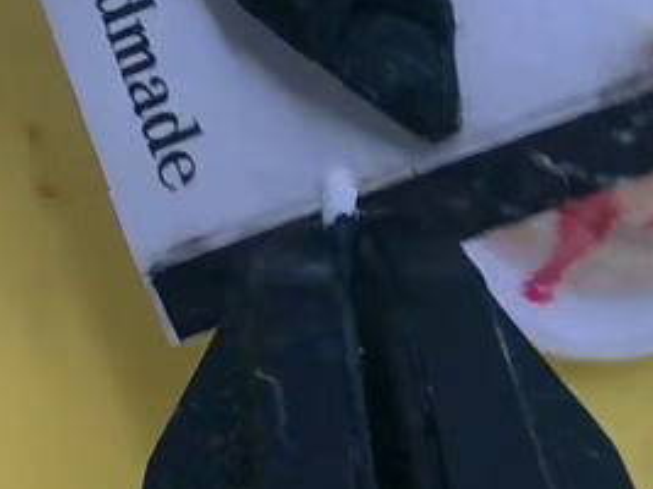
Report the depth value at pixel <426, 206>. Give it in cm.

It's 12.5 centimeters away.

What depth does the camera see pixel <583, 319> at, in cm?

I'd say 22.5 centimeters.

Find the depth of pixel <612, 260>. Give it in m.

0.217 meters.

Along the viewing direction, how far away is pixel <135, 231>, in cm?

That's 13.1 centimeters.

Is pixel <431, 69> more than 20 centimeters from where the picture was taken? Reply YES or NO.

NO.

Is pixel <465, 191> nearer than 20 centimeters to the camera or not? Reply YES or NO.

YES.

